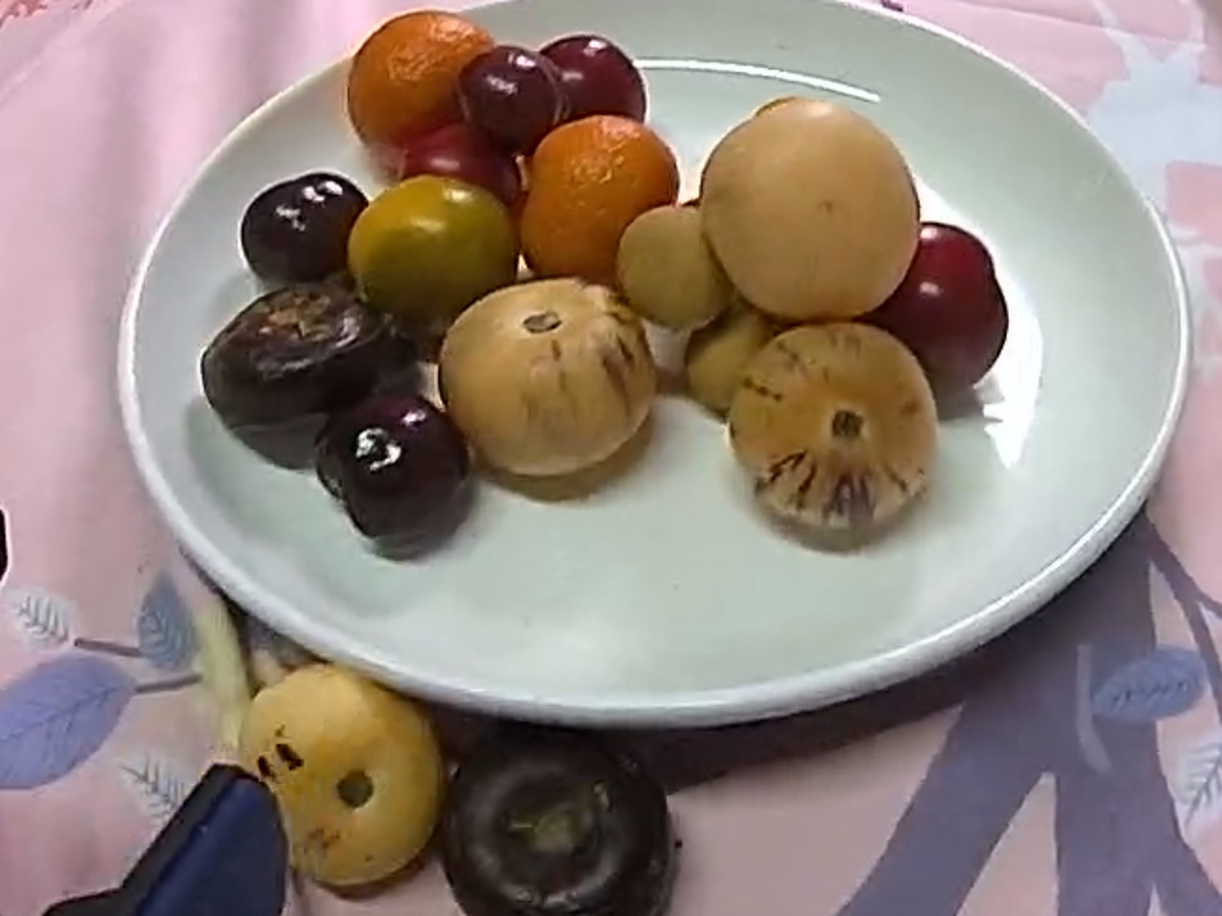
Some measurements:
Input: If you had to point to where the yellow fruit at [340, 748] isn't, would you point left or right of centre?
A) right
B) left
Output: A
Input: If you pan a magnifier downward starting at the photo's top edge, which of the yellow fruit at [340, 748] or the tan round fruit at [813, 212] does it pass over first?
A) the yellow fruit
B) the tan round fruit
Output: B
Input: From the camera's viewpoint, would 'go right of the tan round fruit at [813, 212]' be a good hint for finding the yellow fruit at [340, 748]?
A) yes
B) no
Output: B
